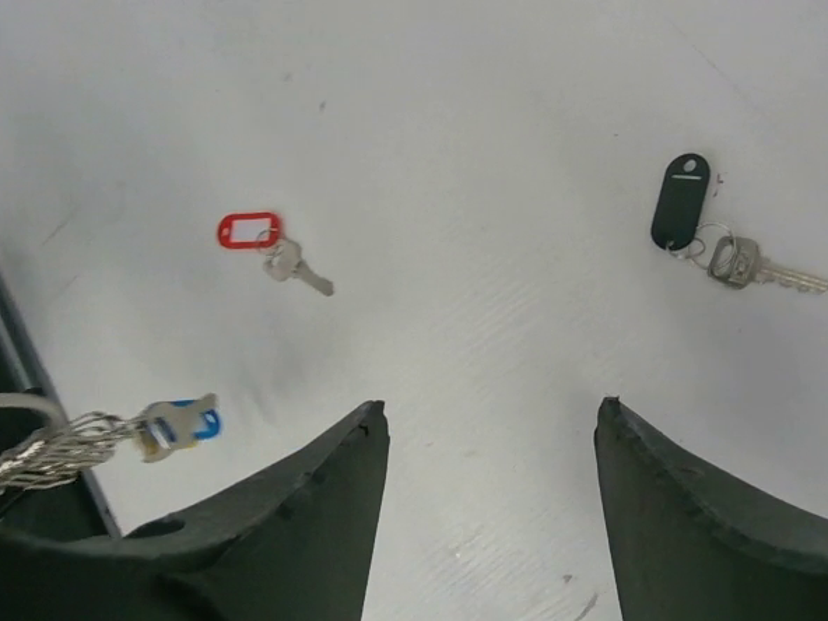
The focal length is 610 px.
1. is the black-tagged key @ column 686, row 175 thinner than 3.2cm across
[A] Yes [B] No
A
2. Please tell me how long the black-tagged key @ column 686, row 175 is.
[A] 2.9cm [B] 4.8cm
B
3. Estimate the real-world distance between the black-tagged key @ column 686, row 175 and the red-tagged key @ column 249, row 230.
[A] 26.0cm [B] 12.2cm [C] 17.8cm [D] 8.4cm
A
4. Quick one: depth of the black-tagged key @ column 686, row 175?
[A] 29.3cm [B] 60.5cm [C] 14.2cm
A
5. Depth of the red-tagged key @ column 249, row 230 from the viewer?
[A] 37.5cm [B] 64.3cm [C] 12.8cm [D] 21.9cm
A
